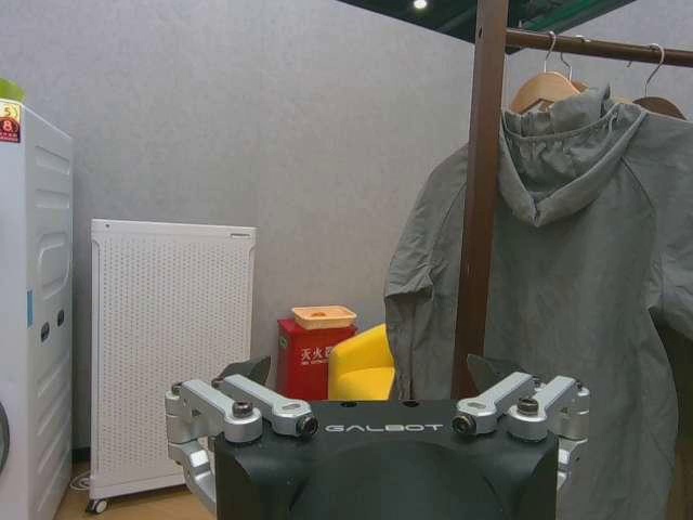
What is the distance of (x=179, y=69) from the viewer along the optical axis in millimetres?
1874

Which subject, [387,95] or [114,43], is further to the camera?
[387,95]

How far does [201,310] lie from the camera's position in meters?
1.62

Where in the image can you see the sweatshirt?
(562, 282)

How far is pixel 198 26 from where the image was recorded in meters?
1.88

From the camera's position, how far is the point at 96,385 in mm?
1491

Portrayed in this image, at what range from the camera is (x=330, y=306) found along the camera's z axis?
7.624 feet

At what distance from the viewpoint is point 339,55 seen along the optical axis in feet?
7.17

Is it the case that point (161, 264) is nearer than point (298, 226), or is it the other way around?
point (161, 264)

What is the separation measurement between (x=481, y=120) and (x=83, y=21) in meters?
1.82

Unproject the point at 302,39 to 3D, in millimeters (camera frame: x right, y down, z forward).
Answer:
(-225, -1107, 2094)

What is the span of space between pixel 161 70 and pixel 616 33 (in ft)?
6.08

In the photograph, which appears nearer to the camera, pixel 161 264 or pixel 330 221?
pixel 161 264

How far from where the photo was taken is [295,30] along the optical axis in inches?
81.57

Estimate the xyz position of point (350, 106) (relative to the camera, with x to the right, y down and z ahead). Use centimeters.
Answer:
(1.0, -83.1, 224.9)

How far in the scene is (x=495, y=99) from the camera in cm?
65.6

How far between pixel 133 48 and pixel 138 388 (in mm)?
1392

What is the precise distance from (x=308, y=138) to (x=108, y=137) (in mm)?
897
